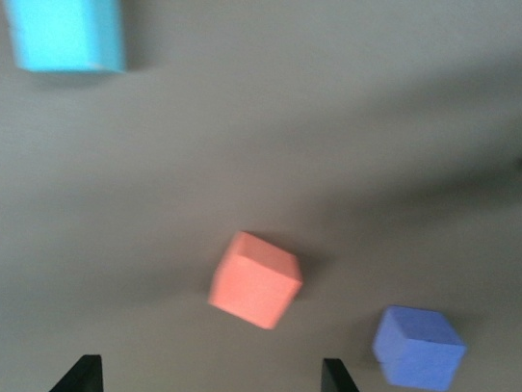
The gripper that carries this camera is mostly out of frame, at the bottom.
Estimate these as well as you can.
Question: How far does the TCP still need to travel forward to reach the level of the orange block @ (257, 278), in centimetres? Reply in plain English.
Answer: Along where the gripper points, the separation between its tips and the orange block @ (257, 278) is 18.3 centimetres.

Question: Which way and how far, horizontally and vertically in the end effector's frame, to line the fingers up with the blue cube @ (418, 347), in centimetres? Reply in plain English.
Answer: The sideways and vertical offset from the gripper's axis to the blue cube @ (418, 347) is 18.8 centimetres right and 6.5 centimetres down.

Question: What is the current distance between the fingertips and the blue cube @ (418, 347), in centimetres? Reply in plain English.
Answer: Straight-line range from the fingertips to the blue cube @ (418, 347): 27.8 centimetres.

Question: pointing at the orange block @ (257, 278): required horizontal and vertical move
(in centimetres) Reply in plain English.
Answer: Depth aside, aligning with the orange block @ (257, 278) needs a move of 3.0 centimetres right and 0.6 centimetres up.

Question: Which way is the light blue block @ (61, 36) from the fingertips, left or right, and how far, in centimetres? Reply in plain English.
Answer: For the fingers to line up with the light blue block @ (61, 36), the hand should shift 12.1 centimetres left.

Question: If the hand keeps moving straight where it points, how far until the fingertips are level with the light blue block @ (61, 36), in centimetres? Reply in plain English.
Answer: The fingertips would come level with the light blue block @ (61, 36) after a forward move of 13.2 centimetres.

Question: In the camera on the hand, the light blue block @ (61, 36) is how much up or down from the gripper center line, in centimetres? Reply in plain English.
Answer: The up/down move of the end effector in its own frame that lines it up with the light blue block @ (61, 36) is 20.1 centimetres up.

